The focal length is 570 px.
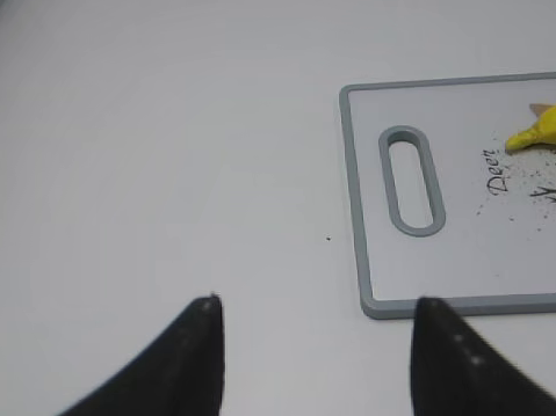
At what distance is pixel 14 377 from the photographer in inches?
14.74

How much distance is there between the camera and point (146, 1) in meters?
0.64

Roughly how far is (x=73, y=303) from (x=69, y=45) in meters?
0.32

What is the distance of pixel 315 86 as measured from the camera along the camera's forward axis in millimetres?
523

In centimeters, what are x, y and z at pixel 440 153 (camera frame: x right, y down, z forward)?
(13.1, -4.4, 45.1)

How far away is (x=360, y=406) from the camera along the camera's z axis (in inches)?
13.33

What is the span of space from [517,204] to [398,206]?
3.37 inches

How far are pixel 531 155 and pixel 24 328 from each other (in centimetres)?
38.9

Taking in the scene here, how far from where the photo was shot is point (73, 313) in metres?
0.40

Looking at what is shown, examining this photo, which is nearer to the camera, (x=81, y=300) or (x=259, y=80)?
(x=81, y=300)

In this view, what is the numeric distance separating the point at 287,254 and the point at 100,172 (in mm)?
181

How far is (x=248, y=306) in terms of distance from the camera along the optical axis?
388mm

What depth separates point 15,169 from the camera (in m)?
0.49

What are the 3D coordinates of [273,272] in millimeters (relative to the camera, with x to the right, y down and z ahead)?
(-3, 46, 402)

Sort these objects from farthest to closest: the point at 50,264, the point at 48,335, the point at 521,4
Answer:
the point at 521,4 → the point at 50,264 → the point at 48,335

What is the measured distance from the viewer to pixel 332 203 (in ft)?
1.43

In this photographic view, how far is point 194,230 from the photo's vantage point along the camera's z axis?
0.43 metres

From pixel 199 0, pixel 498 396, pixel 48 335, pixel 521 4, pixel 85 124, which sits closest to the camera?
pixel 498 396

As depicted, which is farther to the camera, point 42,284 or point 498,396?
point 42,284

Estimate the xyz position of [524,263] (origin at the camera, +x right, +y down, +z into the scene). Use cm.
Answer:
(16.6, 3.8, 38.1)

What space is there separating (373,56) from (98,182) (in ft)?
0.91

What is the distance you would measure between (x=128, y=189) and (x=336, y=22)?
27.9 cm

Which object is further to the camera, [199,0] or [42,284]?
[199,0]
